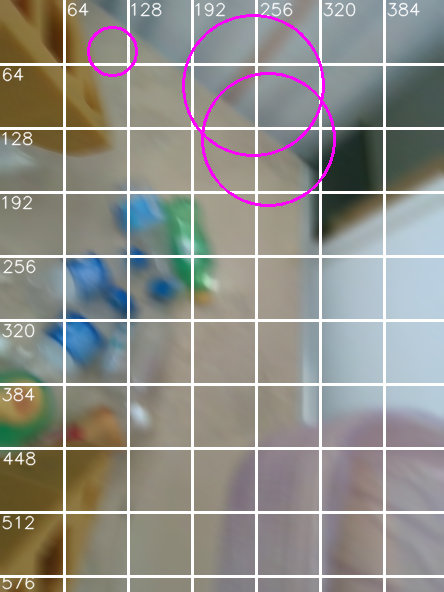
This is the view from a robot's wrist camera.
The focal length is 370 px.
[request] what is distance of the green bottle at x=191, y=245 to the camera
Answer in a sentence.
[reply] That's 53.1 centimeters.
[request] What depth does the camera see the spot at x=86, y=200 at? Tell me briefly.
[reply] Close to 51.8 centimeters.
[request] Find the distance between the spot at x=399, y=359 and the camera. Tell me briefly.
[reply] Somewhere near 62.0 centimeters.
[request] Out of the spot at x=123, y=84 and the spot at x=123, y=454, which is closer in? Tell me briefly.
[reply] Should be the spot at x=123, y=454.
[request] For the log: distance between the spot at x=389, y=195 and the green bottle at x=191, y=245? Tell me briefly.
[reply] 48.7 centimeters or so.
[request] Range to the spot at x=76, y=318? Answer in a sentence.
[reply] It's roughly 39.9 centimeters from the lens.
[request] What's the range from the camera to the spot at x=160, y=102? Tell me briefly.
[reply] 68.2 centimeters, roughly.
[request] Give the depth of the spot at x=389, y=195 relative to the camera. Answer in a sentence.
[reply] It's about 77.2 centimeters away.
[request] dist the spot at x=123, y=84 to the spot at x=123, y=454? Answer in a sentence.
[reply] The distance is about 60.3 centimeters.
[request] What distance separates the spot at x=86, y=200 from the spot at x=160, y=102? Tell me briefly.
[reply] Roughly 29.1 centimeters in a straight line.
